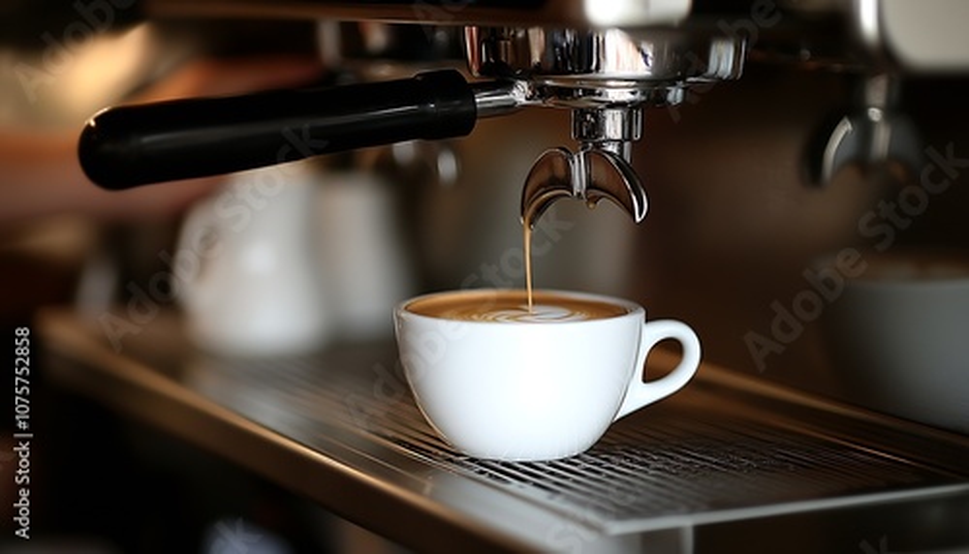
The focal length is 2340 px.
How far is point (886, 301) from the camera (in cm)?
87.8
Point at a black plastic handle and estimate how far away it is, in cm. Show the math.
Position in the image: (268, 128)
Opposite edges: (78, 152), (473, 101)
Apparent size = √((473 − 78)² + (152 − 101)²) = 398 px
True size ≈ 13.0 cm
Distance = focal length × true size ÷ apparent size = 2340 × 13.0 ÷ 398 = 76.4 cm
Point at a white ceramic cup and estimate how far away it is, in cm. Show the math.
Position in the image: (535, 376)
Opposite edges: (407, 380), (698, 365)
Apparent size = √((698 − 407)² + (380 − 365)²) = 291 px
True size ≈ 10.4 cm
Distance = focal length × true size ÷ apparent size = 2340 × 10.4 ÷ 291 = 83.6 cm
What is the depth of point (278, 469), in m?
0.88
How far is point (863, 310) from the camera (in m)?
0.89
